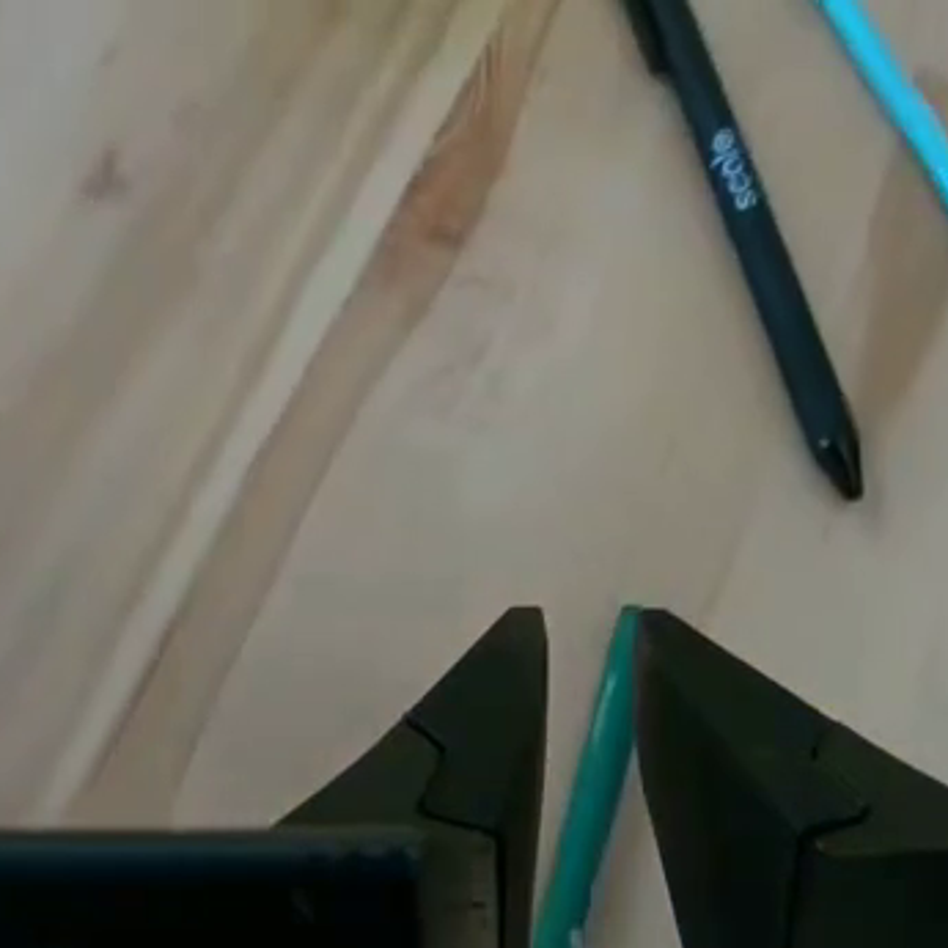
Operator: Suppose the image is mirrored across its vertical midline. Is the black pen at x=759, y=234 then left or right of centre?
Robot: left
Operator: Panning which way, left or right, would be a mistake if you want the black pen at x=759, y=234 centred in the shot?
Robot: left
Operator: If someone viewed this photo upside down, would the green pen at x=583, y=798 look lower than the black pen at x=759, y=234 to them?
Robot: no
